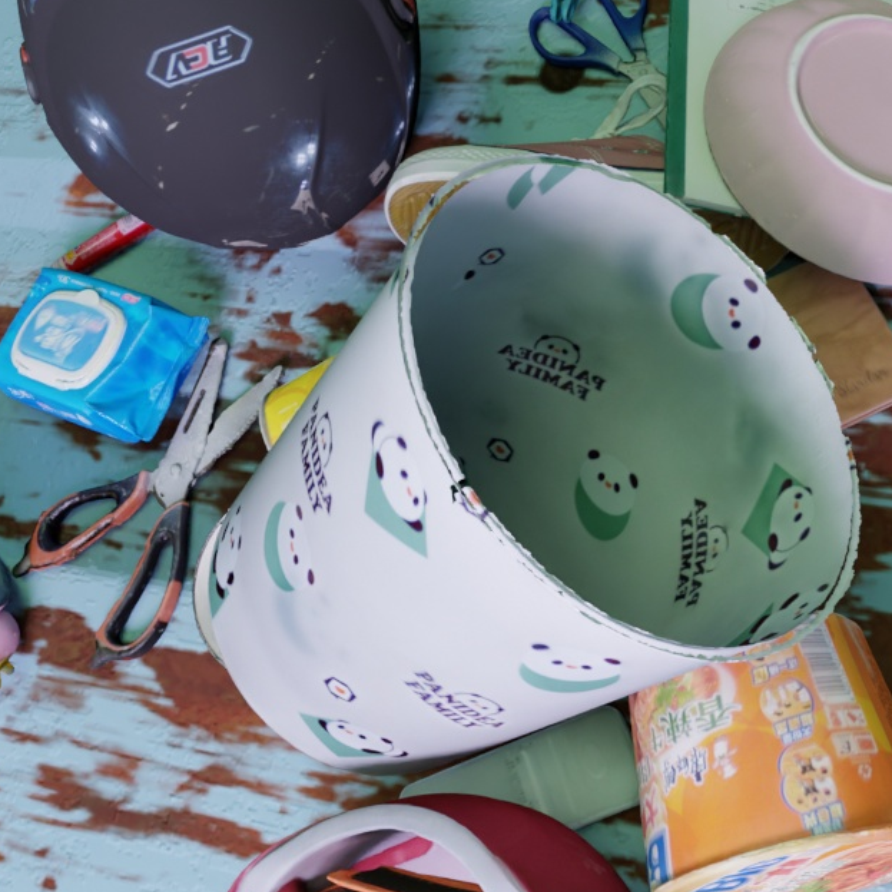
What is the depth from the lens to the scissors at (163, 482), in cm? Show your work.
Opposite edges: (276, 367), (130, 659)
Actual size parallel to the image plane ≈ 20.9 cm
Apparent size = √((276 - 130)² + (659 - 367)²) = 326 px
Focal length ≈ 1310 px
Depth = focal length · actual size / apparent size = 1310 · 20.9 / 326 = 84.0 cm
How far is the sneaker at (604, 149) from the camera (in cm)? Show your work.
Opposite edges: (385, 215), (788, 251)
Actual size parallel to the image plane ≈ 24.1 cm
Apparent size = √((788 - 385)² + (251 - 215)²) = 405 px
Depth = focal length · actual size / apparent size = 1310 · 24.1 / 405 = 78.0 cm
